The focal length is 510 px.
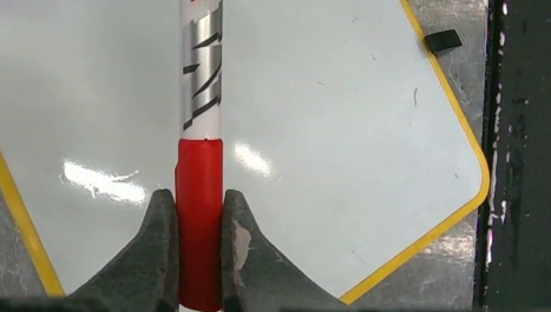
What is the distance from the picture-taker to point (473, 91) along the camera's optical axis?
1.240ft

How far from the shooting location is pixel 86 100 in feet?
0.718

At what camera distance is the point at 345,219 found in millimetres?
285

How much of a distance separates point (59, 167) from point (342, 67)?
17.5cm

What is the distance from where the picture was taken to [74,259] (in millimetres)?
204

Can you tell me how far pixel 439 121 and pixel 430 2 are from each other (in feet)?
0.308

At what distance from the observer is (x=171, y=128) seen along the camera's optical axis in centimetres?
23.8

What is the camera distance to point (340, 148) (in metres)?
0.294

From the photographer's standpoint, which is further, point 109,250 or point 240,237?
point 109,250

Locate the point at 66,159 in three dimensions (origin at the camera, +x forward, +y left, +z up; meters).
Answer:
(0.210, 0.090, -0.002)

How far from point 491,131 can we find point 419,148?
84 millimetres

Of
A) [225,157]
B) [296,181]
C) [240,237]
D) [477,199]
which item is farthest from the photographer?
[477,199]

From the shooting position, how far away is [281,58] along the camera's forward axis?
0.284 meters

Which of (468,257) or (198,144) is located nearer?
(198,144)

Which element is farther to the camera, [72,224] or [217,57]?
[72,224]

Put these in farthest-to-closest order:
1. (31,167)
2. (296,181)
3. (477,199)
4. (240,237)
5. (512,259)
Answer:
(512,259) > (477,199) > (296,181) > (31,167) > (240,237)

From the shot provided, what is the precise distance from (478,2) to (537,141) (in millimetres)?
105

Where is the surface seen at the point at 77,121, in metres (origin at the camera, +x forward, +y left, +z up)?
(0.215, 0.087, 0.015)

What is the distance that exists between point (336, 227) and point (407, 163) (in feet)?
0.226

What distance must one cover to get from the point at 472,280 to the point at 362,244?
143 mm

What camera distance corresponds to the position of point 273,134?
0.270 m

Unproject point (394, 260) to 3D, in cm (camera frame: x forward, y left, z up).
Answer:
(29.7, -6.5, -5.8)

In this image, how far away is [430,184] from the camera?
0.325m
